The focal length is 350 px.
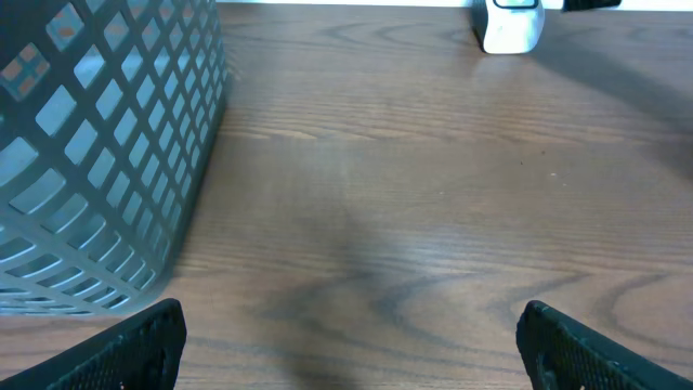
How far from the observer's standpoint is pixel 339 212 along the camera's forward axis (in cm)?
38.8

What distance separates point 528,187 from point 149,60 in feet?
1.32

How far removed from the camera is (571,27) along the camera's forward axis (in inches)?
24.33

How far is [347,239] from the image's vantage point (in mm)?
369

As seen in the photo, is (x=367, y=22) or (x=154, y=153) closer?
(x=154, y=153)

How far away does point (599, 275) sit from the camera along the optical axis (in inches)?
13.86

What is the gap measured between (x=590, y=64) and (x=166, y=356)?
2.243 ft

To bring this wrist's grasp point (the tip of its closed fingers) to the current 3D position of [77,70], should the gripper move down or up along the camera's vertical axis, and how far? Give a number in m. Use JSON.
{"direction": "up", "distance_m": 0.100}

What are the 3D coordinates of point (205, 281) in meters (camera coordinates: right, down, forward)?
(-0.140, 0.083, 0.340)

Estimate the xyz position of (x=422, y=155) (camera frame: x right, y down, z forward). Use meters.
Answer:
(0.091, -0.050, 0.438)

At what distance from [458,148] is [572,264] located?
0.18 metres

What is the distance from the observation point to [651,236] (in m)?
0.38

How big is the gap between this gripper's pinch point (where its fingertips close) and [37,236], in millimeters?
178

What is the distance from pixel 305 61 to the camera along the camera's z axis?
1.786 ft

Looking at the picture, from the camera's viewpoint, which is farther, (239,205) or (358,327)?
(239,205)

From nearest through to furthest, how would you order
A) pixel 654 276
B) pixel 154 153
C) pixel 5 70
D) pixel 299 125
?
1. pixel 5 70
2. pixel 154 153
3. pixel 654 276
4. pixel 299 125

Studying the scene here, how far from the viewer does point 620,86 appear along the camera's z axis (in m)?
0.53

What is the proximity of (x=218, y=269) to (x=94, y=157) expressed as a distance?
0.17 m

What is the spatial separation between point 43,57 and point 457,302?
34.3cm

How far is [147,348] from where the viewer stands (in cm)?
8.3

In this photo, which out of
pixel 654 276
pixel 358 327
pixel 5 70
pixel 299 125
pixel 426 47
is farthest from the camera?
pixel 426 47

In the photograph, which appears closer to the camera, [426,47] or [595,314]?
[595,314]

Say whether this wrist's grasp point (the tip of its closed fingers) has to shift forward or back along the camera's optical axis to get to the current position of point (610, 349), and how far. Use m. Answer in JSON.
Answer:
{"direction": "back", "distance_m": 0.029}

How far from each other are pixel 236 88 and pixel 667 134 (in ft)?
1.95

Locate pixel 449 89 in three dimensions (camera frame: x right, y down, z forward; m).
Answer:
(0.146, -0.155, 0.512)

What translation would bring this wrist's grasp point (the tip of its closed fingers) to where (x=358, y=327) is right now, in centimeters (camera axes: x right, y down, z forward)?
(0.9, 8.6, 22.4)

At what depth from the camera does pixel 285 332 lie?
315 mm
